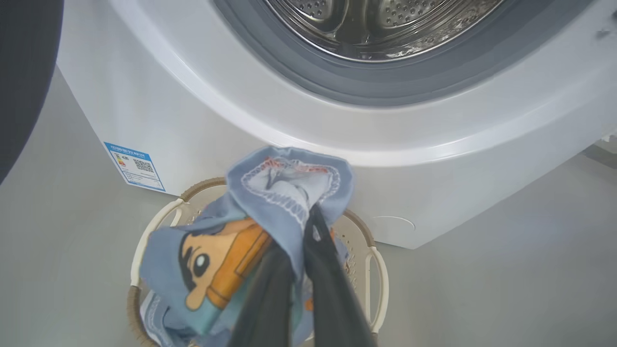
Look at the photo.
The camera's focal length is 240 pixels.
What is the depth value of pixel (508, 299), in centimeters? about 50.7 centimeters
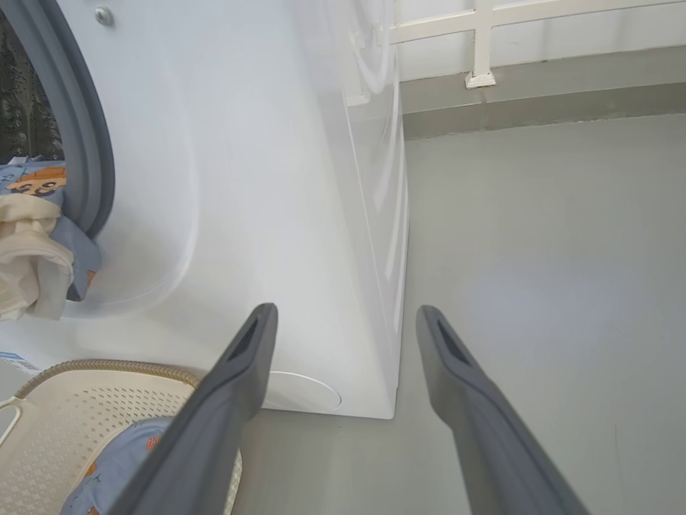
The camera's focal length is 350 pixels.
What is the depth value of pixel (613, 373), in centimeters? about 41.1 centimeters
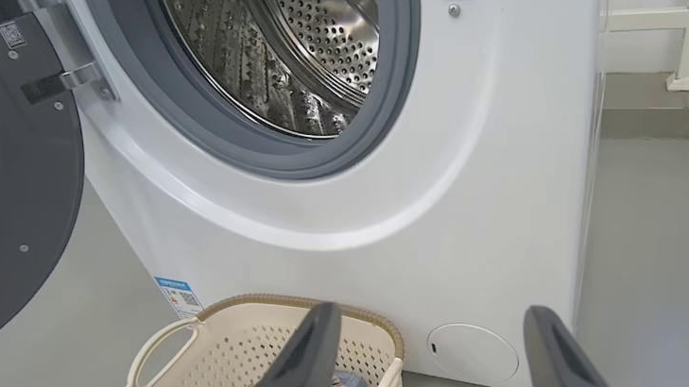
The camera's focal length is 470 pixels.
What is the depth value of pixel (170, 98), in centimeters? about 50.4 centimeters
